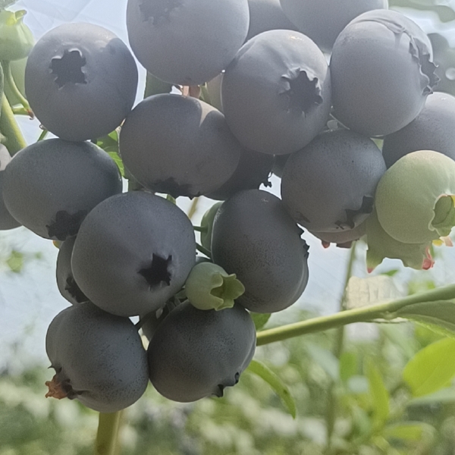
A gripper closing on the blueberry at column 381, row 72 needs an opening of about 1.7cm.
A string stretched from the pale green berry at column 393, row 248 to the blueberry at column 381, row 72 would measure 2.5cm.
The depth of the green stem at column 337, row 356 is 25.9cm.
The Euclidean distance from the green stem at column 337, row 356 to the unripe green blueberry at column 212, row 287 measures 16.4cm.
